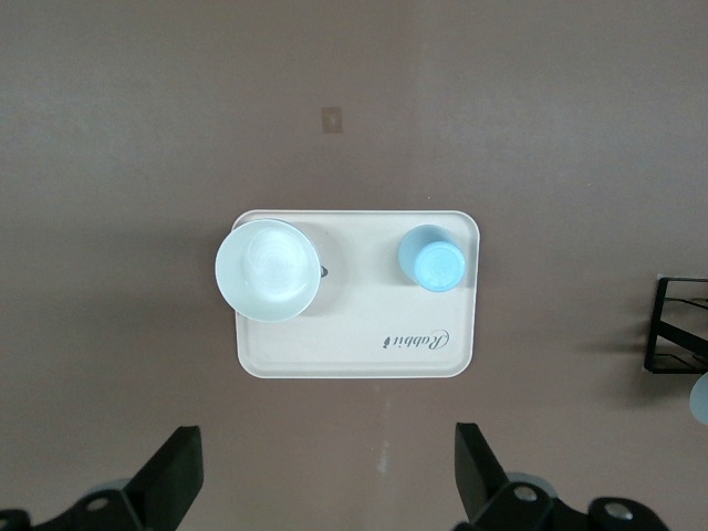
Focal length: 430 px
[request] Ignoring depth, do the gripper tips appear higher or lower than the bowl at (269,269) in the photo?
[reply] Lower.
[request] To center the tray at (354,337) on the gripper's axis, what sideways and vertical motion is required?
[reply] Right by 1cm, down by 6cm.
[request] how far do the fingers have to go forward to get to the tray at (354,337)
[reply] Approx. 40cm.
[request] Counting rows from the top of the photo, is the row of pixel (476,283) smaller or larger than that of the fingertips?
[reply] Smaller.
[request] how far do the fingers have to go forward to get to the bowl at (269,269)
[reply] Approx. 37cm.
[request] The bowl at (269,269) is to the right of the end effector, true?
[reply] nope
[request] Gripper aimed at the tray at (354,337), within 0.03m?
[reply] nope
